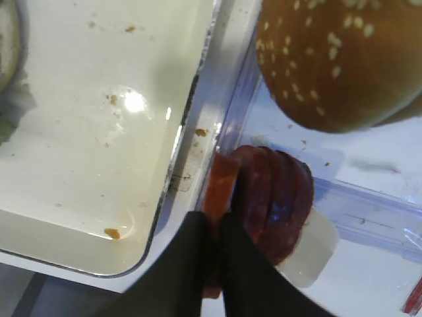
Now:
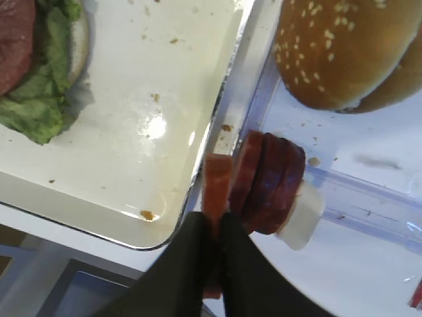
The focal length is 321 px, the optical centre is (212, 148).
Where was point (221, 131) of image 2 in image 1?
[195, 137]
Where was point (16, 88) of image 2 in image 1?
out of view
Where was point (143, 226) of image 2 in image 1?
[109, 246]
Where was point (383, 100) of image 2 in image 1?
[397, 117]
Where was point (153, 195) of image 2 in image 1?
[118, 211]
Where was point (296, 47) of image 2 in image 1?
[285, 51]
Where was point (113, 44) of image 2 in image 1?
[52, 34]
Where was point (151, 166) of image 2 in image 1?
[113, 179]
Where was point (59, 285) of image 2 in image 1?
[32, 287]
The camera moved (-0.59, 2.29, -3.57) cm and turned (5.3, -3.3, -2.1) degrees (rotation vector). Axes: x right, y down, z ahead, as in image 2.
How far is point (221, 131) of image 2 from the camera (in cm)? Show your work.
Same point in image 1: (195, 137)
Lens distortion: small
Corrected for the turn = (195, 137) rotated by (-5.3, 3.3, 2.1) degrees = (213, 166)
Shift in y = 166 − 131 = 35 px
Pixels from centre = 166 − 148 = 18 px
Depth = (focal length × move down − pixels from centre × move ahead) ÷ shift = (321 × 2.29 − 18 × (-3.57)) ÷ 35 = (735.09 − (-64.26)) ÷ 35 = 799.35 ÷ 35 = 22.8 cm
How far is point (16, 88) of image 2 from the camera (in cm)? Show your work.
Same point in image 1: out of view, so can't triangulate
Depth by eye ≈ 19.7 cm
